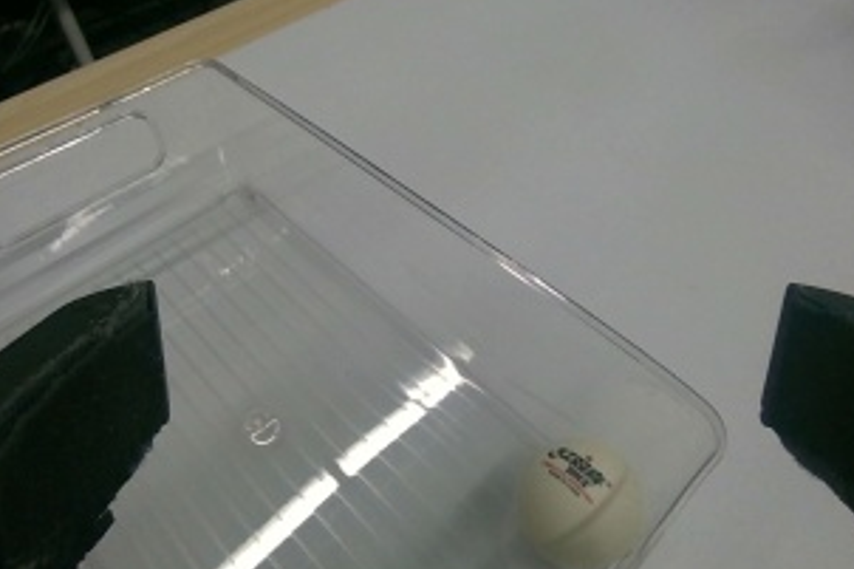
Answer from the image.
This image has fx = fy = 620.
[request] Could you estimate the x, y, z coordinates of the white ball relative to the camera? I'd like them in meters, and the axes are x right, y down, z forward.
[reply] (0.051, 0.067, 0.186)
